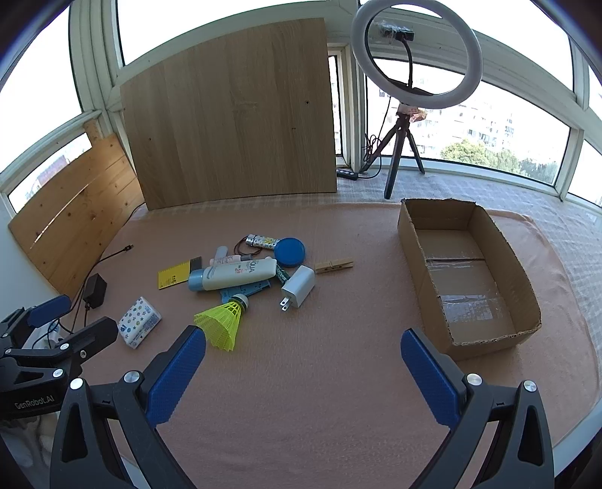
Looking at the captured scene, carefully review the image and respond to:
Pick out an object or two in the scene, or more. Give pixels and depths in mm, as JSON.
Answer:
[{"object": "tripod", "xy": [402, 128], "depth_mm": 412}, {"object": "blue round lid", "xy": [288, 251], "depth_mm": 366}, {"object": "white charger plug", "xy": [297, 286], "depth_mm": 297}, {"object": "yellow shuttlecock", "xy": [222, 320], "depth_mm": 254}, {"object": "empty cardboard box", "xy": [467, 274], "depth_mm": 305}, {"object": "wooden clothespin", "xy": [334, 265], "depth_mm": 342}]

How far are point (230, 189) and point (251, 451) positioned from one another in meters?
0.53

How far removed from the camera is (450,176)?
1.741 feet

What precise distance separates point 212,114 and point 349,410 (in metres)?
0.59

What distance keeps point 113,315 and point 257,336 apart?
30.9 centimetres

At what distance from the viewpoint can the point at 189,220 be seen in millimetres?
503

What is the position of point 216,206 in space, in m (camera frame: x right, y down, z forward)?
(-0.208, -0.133, 0.527)

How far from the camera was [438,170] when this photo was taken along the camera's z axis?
0.54m

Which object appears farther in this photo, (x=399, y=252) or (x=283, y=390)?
(x=399, y=252)

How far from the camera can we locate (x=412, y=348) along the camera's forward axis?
0.293 feet

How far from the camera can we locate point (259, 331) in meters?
0.29

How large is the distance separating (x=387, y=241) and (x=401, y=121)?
279mm

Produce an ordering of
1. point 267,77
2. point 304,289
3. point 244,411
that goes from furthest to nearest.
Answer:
point 267,77 > point 304,289 > point 244,411

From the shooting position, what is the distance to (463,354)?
20.3 centimetres

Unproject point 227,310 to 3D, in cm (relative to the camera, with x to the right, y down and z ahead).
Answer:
(-9.3, 6.2, 27.5)

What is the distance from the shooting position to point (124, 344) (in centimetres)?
28.7

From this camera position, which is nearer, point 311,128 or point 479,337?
point 479,337

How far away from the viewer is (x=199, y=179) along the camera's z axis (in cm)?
51.4
